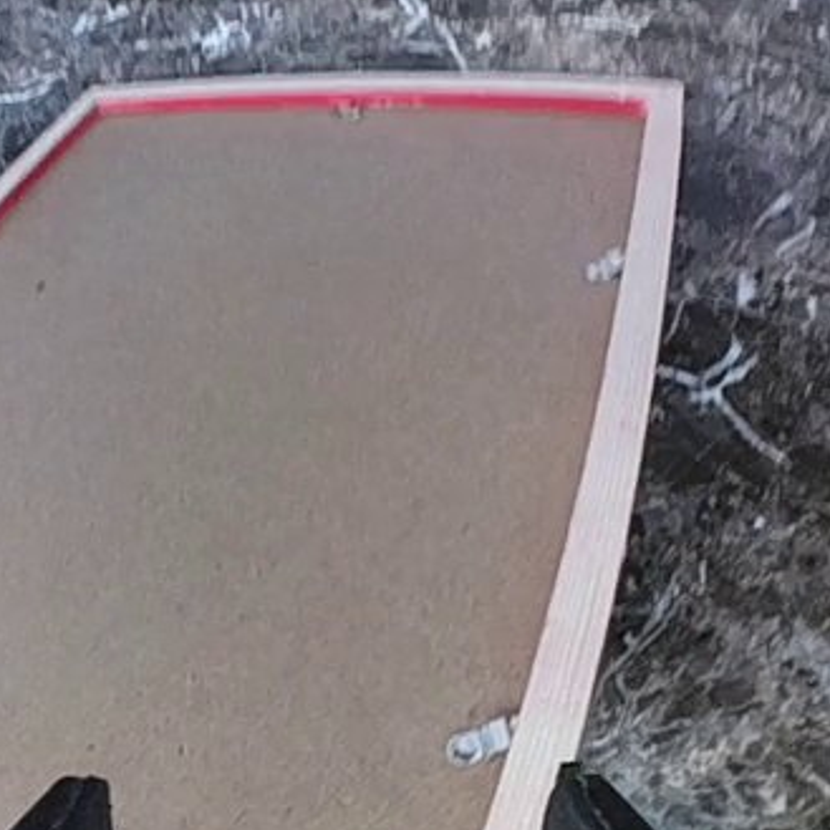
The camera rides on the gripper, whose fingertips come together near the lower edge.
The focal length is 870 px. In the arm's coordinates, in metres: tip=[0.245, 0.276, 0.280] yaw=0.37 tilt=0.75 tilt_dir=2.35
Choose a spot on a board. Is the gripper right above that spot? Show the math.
Board: pixel (210, 493)
Going straight down, the gripper lands at: (504, 691)
Gap right in the picture ≈ -0.099 m
Gap up in the picture ≈ 0.059 m
Picture right, in the arm's axes = (cos(yaw), sin(yaw)) = (cos(0.37), sin(0.37)) = (0.932, 0.362)
Picture up, in the arm's axes = (-sin(yaw), cos(yaw)) = (-0.362, 0.932)
Move = gap right * picture right + gap up * picture up = -0.099 * (0.932, 0.362) + 0.059 * (-0.362, 0.932) = (-0.114, 0.019) m
New position = tip + move = (0.245, 0.276) + (-0.114, 0.019) = (0.131, 0.295) m
Distance to move = sqrt((-0.114)^2 + 0.019^2) = 0.116 m
Lined up (within 0.02 m)? 0.116 >= 0.02, so no
